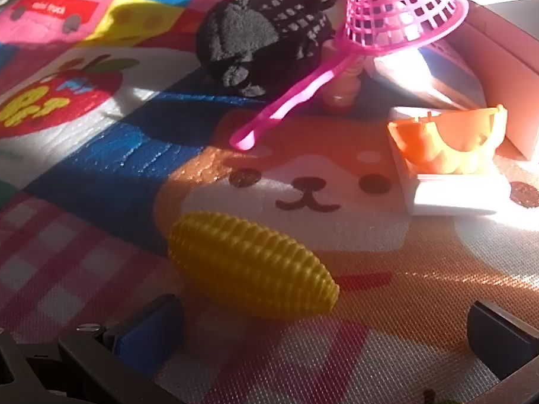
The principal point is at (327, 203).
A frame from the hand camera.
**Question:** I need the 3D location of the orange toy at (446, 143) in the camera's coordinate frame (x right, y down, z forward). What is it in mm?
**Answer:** [55, -24, 195]

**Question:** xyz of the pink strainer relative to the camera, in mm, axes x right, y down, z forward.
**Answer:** [39, -99, 219]

